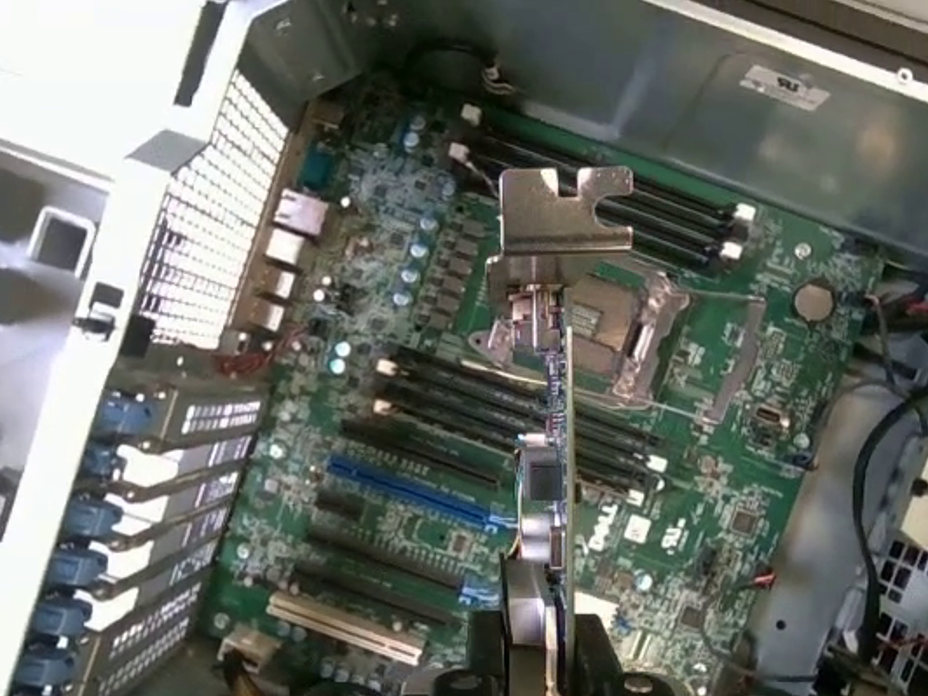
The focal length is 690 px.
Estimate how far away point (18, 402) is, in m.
0.39
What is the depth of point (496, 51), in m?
0.31
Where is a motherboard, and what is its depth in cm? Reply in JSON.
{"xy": [374, 520], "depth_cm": 37.3}
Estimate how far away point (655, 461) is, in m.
0.35
